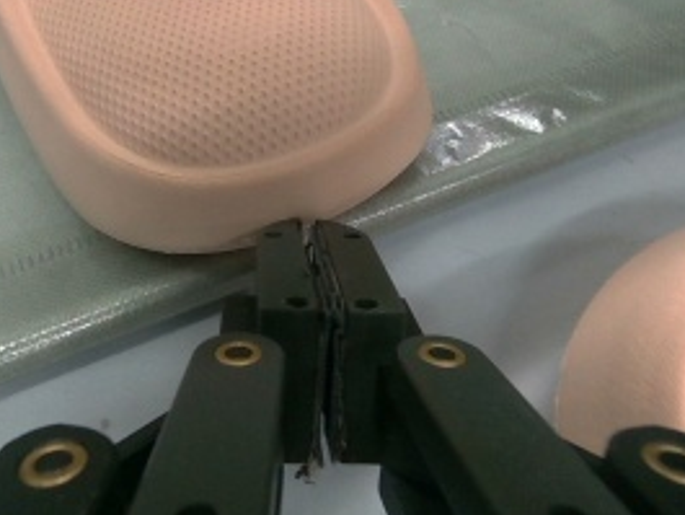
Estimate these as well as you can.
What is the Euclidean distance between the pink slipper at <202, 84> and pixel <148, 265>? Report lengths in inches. ~1.6 inches
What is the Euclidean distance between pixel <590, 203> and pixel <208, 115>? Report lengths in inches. ~3.6 inches
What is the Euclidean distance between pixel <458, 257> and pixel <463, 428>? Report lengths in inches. ~2.9 inches
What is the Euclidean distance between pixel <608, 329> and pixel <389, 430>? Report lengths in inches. ~1.6 inches
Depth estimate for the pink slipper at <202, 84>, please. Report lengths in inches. I'd say 4.3 inches.
